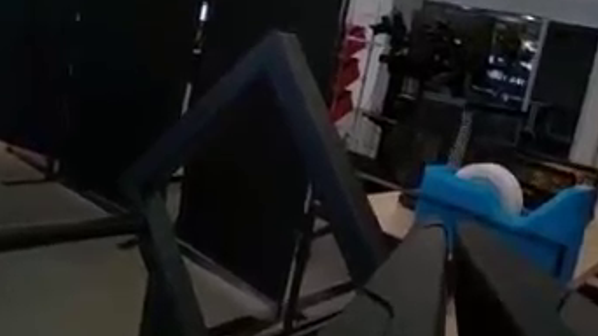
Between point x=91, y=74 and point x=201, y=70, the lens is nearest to point x=201, y=70.
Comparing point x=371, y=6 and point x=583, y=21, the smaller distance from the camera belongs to point x=583, y=21.
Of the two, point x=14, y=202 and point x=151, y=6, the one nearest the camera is point x=151, y=6.
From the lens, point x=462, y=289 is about 0.3 feet away.
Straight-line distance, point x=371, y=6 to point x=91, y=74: 7.2 feet.
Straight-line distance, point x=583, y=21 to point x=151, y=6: 9.3 feet.
